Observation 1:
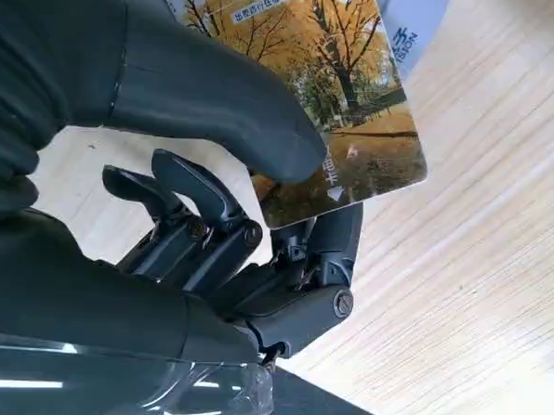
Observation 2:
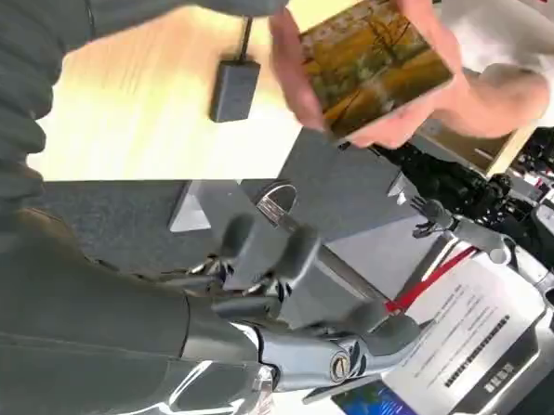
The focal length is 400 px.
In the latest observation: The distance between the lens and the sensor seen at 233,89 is 468 millimeters.
